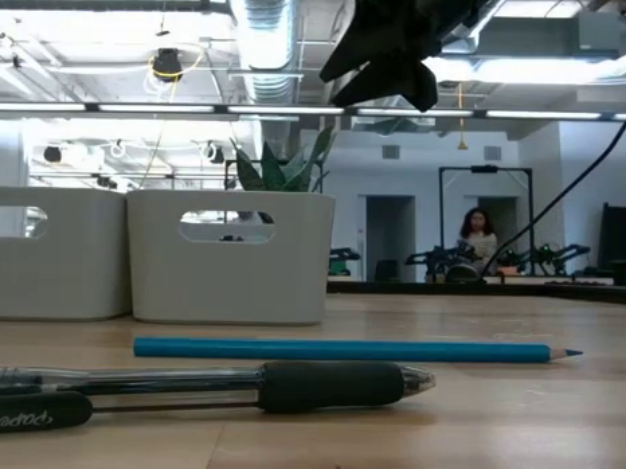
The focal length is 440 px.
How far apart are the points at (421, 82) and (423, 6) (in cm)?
9.7
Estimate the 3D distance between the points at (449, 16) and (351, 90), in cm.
10.2
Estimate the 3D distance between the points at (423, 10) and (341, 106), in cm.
10.5
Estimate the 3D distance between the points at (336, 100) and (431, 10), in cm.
11.0
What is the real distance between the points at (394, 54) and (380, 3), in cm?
8.8
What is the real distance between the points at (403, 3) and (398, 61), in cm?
8.3
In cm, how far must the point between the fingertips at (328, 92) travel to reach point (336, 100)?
2.1
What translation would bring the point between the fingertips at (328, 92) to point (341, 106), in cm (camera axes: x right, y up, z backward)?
1.5, -1.0, -1.4
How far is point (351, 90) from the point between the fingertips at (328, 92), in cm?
3.0
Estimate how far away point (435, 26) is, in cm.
37.4
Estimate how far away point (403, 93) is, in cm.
42.4
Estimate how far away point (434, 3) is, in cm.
36.9
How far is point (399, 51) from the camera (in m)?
0.42
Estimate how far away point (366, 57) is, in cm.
37.1
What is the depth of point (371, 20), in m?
0.37
